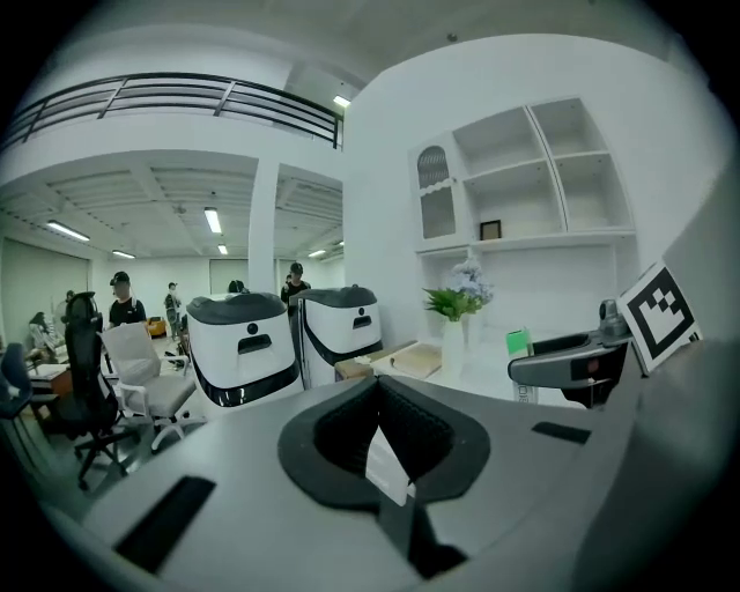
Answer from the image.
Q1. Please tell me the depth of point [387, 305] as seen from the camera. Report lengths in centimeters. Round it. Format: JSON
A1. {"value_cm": 146}

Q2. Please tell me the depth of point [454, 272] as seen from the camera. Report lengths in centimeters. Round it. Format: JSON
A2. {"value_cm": 49}

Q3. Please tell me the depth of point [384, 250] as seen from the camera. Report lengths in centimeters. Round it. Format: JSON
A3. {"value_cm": 146}

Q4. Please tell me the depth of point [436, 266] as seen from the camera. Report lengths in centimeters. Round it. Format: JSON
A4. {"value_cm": 104}

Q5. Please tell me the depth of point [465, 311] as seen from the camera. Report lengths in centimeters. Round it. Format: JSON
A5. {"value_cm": 49}

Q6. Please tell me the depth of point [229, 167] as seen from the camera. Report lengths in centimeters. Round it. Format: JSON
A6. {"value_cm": 123}

